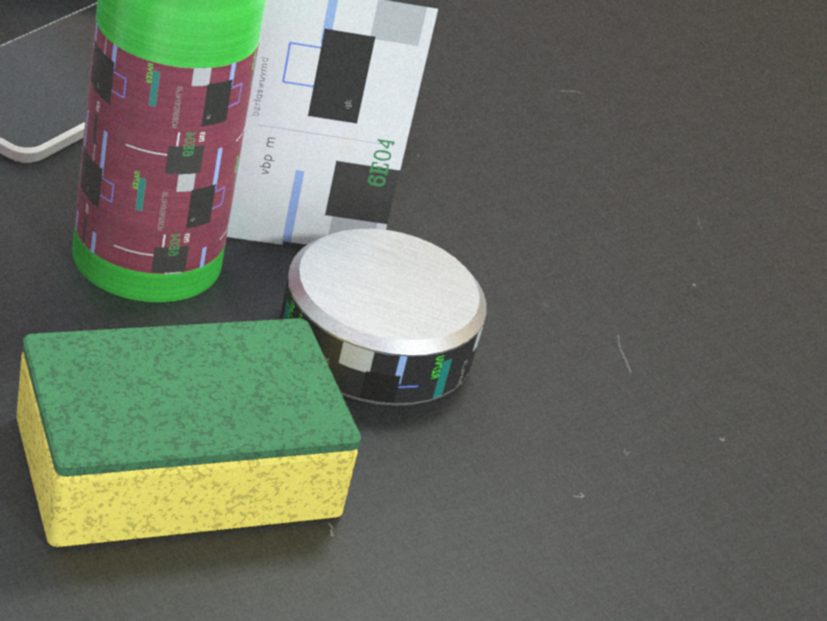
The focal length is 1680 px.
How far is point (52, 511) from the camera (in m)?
0.59
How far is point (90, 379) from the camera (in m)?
0.61
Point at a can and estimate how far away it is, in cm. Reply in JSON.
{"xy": [387, 314], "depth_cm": 68.8}
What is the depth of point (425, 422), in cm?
69.3
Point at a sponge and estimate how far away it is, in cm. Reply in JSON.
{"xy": [182, 429], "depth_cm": 59.8}
